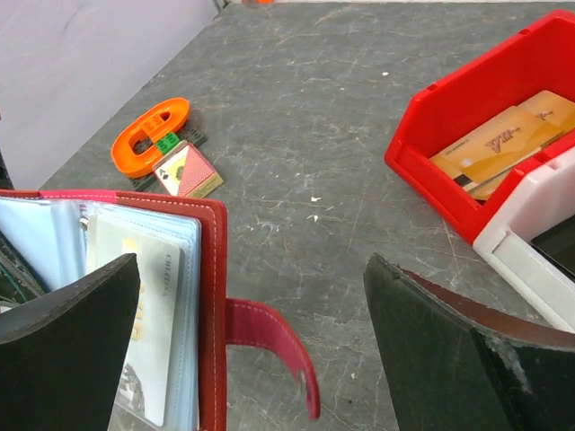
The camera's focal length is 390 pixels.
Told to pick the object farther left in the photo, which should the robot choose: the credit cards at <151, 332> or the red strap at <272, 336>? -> the credit cards
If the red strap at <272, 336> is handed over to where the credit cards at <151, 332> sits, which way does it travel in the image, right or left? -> left
